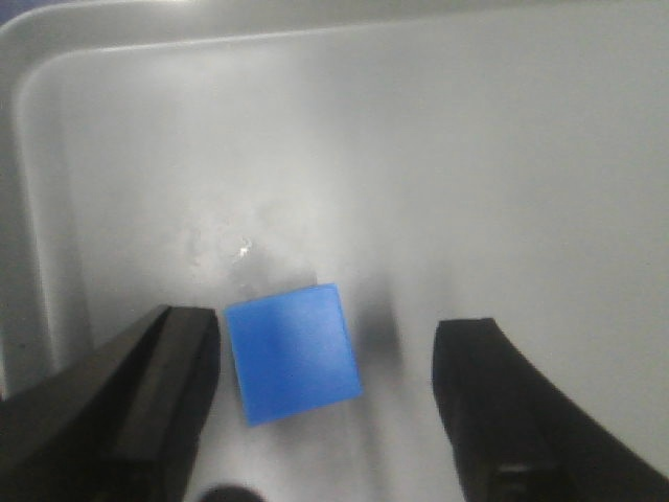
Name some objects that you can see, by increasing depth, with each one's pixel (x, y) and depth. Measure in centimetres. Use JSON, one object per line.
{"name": "blue cube", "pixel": [293, 354], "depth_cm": 15.6}
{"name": "gray plastic tray", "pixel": [428, 161], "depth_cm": 20.5}

